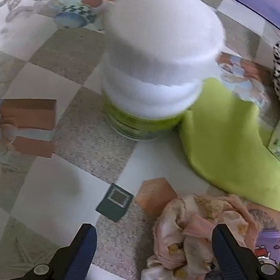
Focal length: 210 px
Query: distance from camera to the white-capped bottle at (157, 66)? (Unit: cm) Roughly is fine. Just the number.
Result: 8
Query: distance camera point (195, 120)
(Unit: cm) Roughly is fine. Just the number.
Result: 18
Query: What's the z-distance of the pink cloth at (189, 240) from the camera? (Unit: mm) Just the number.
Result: 122
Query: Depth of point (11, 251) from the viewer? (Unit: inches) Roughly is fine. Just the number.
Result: 5
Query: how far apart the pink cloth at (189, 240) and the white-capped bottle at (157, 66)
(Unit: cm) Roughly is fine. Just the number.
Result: 10
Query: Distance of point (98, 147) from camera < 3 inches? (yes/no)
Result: No.
